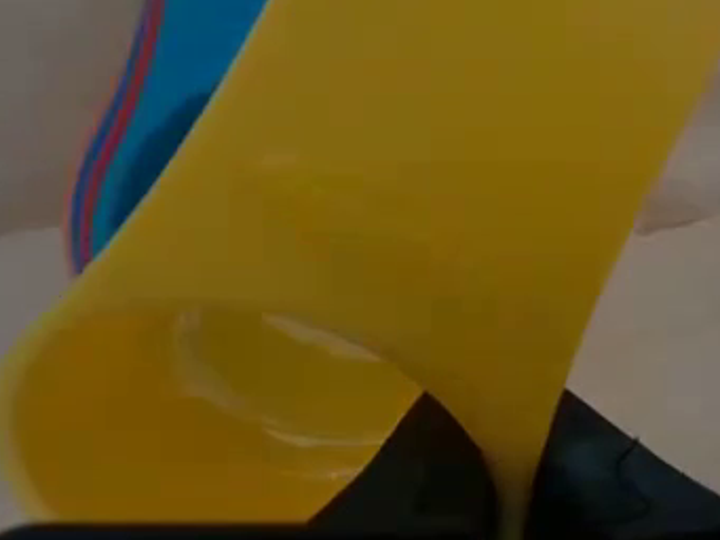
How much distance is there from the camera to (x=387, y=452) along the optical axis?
7.2cm

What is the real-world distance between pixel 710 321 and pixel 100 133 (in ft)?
0.712

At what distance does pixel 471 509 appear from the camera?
61mm

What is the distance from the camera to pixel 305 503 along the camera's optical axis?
132mm

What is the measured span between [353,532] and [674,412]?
0.262 m

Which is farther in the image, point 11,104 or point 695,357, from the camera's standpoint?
point 695,357

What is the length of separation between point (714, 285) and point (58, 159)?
0.719ft

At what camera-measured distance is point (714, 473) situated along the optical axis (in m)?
0.280

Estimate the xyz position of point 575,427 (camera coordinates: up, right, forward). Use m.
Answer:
(-0.018, 0.025, 0.077)

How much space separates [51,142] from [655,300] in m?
0.197

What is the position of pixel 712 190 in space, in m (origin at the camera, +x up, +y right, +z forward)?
(0.028, 0.123, 0.227)

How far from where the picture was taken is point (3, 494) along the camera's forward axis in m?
0.210

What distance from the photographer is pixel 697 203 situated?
0.227m

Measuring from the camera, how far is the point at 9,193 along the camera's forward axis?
0.180 metres

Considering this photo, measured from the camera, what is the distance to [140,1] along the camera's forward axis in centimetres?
17.0

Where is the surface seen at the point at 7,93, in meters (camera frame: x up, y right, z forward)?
(0.042, -0.083, 0.172)

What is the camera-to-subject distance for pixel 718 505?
61 millimetres
